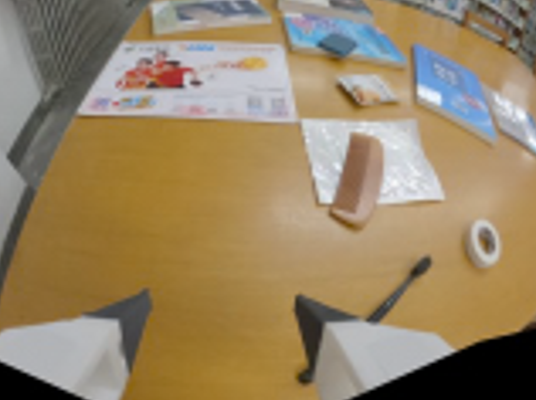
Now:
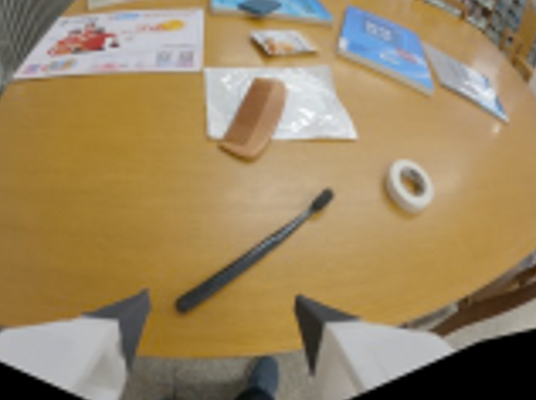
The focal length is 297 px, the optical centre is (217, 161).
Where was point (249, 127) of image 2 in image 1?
[356, 191]
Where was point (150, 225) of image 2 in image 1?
[270, 301]
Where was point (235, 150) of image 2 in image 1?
[346, 218]
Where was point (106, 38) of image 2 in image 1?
[184, 74]
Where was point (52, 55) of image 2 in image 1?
[123, 89]
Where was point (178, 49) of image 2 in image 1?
[267, 94]
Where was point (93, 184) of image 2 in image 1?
[201, 255]
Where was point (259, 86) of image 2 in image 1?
[357, 143]
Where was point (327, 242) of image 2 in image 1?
[423, 305]
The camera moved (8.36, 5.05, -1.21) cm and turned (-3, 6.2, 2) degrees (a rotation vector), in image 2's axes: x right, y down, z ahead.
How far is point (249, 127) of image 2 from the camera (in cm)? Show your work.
Same point in image 1: (356, 191)
Lens distortion: too large to triangulate
Depth ≈ 33.0 cm
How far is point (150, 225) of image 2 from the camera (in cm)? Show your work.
Same point in image 1: (270, 301)
Lens distortion: too large to triangulate
Depth ≈ 25.7 cm
